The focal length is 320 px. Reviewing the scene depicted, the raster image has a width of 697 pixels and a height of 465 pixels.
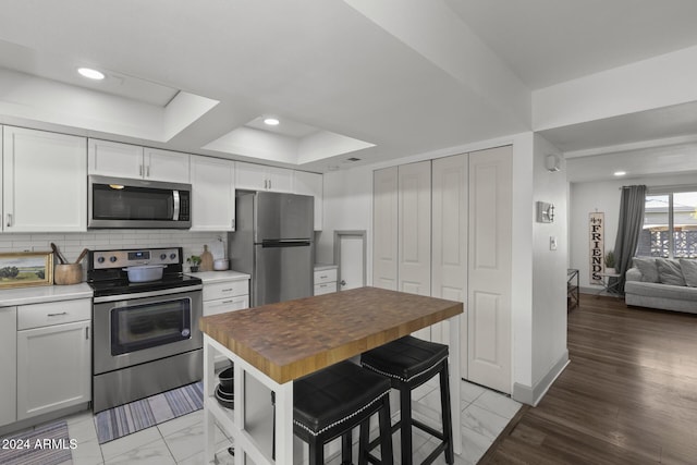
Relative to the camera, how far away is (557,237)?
3.10 m

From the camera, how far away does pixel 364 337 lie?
1.38 meters

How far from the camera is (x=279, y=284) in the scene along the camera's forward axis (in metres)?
3.54

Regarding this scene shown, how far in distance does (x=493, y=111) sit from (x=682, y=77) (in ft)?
3.59

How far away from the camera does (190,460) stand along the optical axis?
2.01 meters

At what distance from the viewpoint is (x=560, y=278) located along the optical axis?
321cm

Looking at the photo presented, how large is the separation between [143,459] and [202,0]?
2.52 meters

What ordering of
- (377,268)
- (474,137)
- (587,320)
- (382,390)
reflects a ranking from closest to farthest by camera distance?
(382,390) → (474,137) → (377,268) → (587,320)

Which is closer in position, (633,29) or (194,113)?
(633,29)

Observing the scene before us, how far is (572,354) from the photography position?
12.1 feet

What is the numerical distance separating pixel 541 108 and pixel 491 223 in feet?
3.27

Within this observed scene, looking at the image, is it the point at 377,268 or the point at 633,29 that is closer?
the point at 633,29

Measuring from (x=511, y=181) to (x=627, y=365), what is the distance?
2.50m

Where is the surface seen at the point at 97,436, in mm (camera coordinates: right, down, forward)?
(-1734, 1407, 2223)

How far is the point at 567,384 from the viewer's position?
2.95 meters

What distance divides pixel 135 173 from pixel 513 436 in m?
3.71

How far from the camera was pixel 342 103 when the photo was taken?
205 centimetres

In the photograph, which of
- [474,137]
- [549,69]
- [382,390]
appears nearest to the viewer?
[382,390]

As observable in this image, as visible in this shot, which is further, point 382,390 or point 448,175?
point 448,175

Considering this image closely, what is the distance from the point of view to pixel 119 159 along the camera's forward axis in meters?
2.84

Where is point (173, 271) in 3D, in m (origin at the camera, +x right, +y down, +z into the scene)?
(-1.86, 0.42, 3.42)

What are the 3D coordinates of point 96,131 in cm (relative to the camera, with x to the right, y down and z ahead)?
(-199, -80, 254)

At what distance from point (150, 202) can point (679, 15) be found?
3899mm
